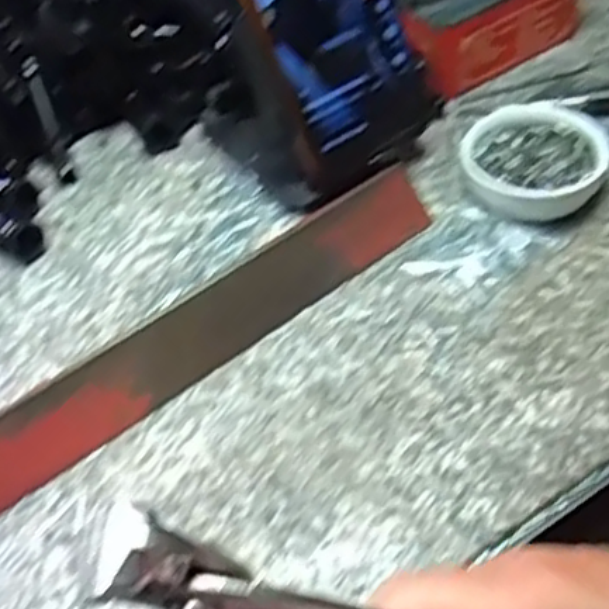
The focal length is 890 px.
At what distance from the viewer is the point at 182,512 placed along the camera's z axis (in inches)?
14.54

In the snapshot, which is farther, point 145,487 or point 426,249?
point 426,249

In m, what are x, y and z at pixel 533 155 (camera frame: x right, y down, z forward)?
(0.123, -0.080, 0.482)

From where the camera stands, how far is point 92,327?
1.472ft

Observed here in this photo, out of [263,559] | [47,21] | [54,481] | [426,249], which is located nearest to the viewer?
[263,559]

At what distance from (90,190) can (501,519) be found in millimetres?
304

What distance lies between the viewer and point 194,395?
41.2 centimetres

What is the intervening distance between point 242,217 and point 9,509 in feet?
0.647

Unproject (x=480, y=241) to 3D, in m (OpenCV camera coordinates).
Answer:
(0.091, -0.033, 0.460)

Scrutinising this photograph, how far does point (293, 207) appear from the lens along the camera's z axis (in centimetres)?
49.2

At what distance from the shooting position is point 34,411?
1.286 ft

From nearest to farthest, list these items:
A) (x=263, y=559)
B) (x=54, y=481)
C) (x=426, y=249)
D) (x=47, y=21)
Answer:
1. (x=263, y=559)
2. (x=54, y=481)
3. (x=426, y=249)
4. (x=47, y=21)

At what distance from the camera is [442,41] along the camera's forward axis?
53.4cm

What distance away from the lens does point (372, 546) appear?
0.351m

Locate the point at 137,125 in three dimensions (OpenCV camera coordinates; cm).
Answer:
(-10.3, -11.0, 56.1)

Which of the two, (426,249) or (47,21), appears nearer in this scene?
(426,249)

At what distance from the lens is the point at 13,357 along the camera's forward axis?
44.0 centimetres

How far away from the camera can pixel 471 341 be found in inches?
16.42

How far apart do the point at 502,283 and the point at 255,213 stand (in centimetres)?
14.2

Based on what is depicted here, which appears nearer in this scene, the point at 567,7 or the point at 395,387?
the point at 395,387

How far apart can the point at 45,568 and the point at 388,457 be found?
0.147m

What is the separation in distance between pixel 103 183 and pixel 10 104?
6.5 centimetres

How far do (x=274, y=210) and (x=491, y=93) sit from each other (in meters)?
0.161
